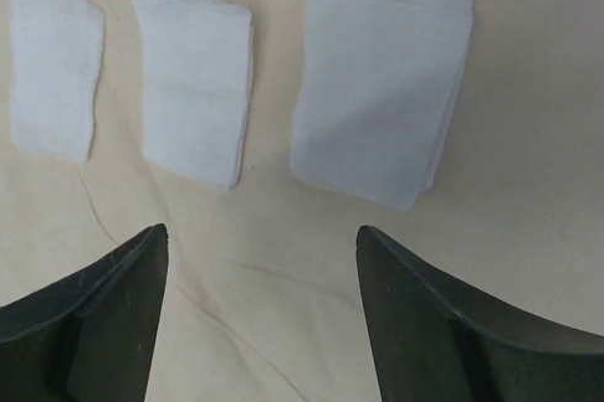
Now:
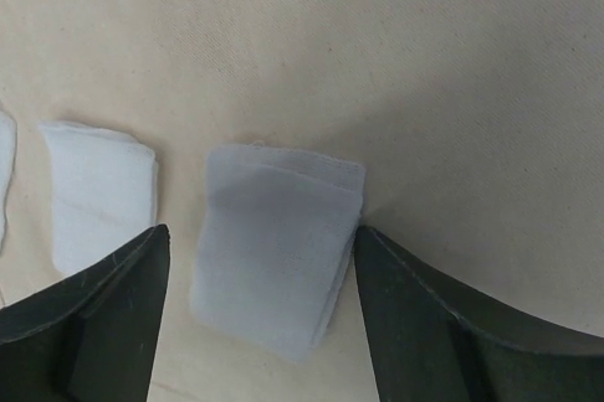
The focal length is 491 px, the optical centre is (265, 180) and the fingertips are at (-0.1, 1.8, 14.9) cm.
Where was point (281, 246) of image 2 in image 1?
[385, 84]
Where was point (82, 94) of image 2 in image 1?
out of view
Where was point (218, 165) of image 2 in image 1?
[316, 9]
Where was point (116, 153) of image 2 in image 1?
[210, 19]
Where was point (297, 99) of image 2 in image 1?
out of view
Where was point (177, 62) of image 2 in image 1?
out of view
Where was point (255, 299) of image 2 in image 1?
[358, 147]
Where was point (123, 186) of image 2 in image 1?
[218, 53]
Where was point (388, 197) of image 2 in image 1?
[500, 14]
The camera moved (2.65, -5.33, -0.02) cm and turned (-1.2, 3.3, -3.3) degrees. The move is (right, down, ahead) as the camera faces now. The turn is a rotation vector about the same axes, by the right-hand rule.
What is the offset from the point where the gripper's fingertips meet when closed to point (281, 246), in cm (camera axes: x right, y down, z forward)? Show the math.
Same point in image 1: (385, 84)
Lens distortion: small
Corrected for the turn = (385, 84) rotated by (1.2, -3.3, 3.3) degrees = (361, 81)
Shift in y = 81 - 246 = -165 px
Pixels from centre = 81 - 180 = -99 px
Depth = (focal length × move down - pixels from centre × move ahead) / shift = (491 × (-5.33) - (-99) × (-0.02)) / (-165) = (-2617.03 - 1.98) / (-165) = -2619.01 / (-165) = 15.9 cm
Right of the camera = (x - centre x) × depth / focal length = (281 - 265) × 15.9 / 491 = 0.5 cm
Down from the camera = (y - centre y) × depth / focal length = (246 - 180) × 15.9 / 491 = 2.1 cm
From the fingertips = (right, down, depth) - fingertips = (0.5, 2.1, 15.9) - (-0.1, 1.8, 14.9) = (0.6, 0.3, 1.0) cm
Between the fingers? yes
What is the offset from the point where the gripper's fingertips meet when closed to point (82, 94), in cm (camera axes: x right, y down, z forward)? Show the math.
Same point in image 1: out of view, so can't triangulate
Estimated depth ≈ 17.5 cm
Right of the camera = (x - centre x) × depth / focal length = (82 - 265) × 17.5 / 491 = -6.5 cm
Down from the camera = (y - centre y) × depth / focal length = (94 - 180) × 17.5 / 491 = -3.1 cm
From the fingertips = (right, down, depth) - fingertips = (-6.5, -3.1, 17.5) - (-0.1, 1.8, 14.9) = (-6.4, -4.9, 2.6) cm
Between the fingers? no
